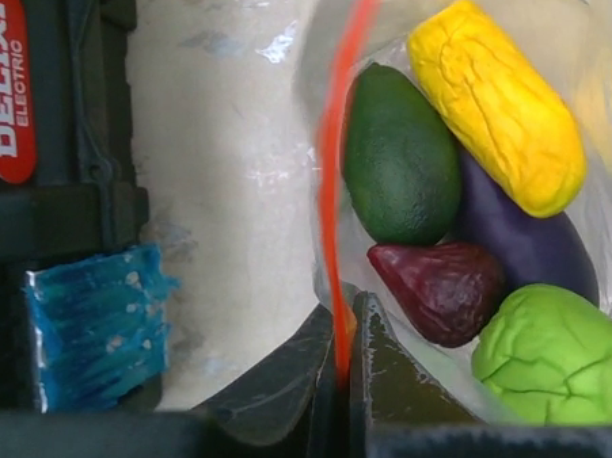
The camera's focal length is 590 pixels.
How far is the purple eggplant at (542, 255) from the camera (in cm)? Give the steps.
True span: about 7.9 cm
Edge pixels: (461, 204), (597, 291)
Span in pixels = sqrt((597 - 461)^2 + (291 - 204)^2) = 161 px
Depth = focal length * true span / span in pixels = 590 * 7.9 / 161 = 29.0 cm
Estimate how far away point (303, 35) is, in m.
0.36
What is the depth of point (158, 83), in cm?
36.4
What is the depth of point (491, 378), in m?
0.24
